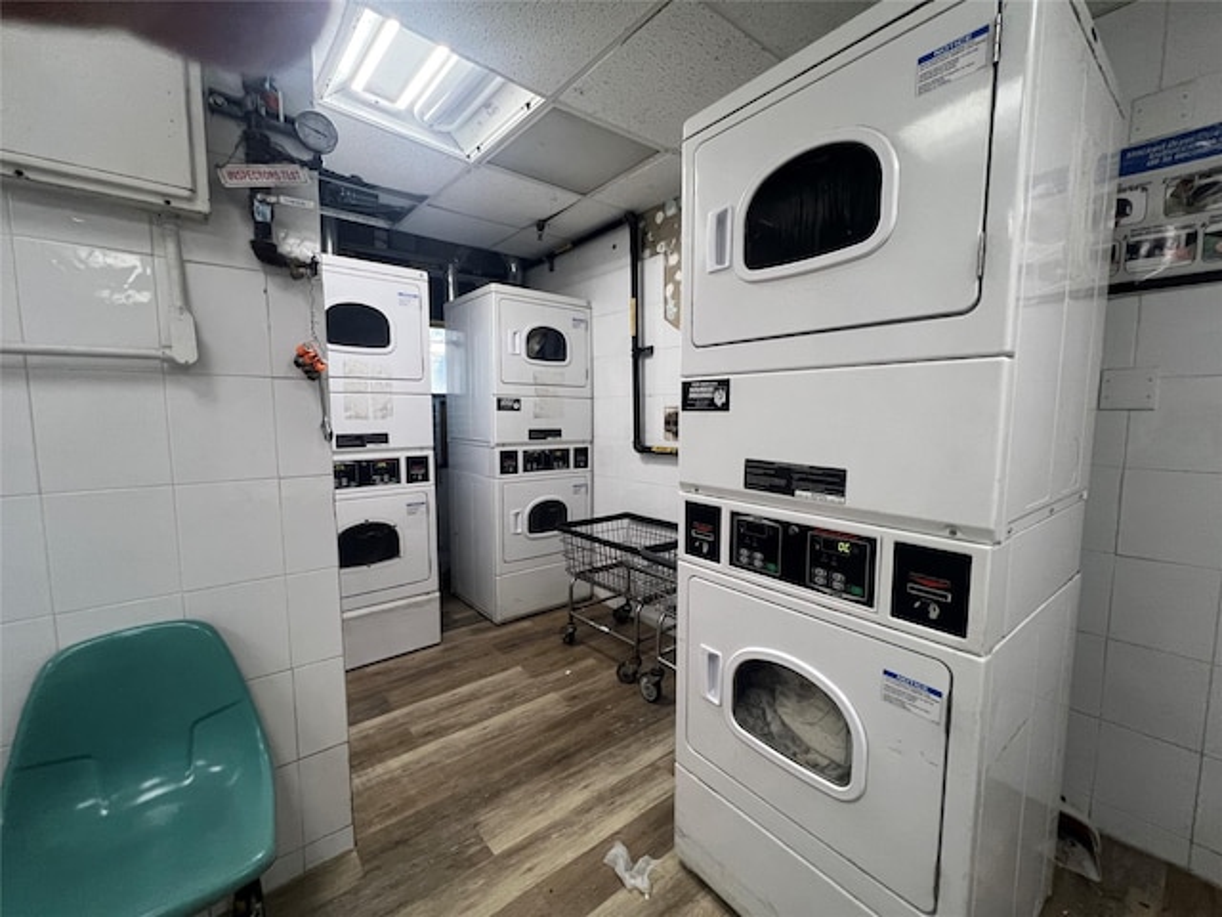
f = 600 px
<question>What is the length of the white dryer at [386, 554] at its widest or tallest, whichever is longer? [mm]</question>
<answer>around 933 millimetres</answer>
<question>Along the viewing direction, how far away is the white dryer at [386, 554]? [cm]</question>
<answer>The white dryer at [386, 554] sits about 273.5 centimetres away.</answer>
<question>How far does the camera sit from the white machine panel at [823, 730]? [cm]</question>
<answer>Roughly 140.9 centimetres.</answer>
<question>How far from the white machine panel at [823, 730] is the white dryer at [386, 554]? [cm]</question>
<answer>Roughly 203.4 centimetres in a straight line.</answer>
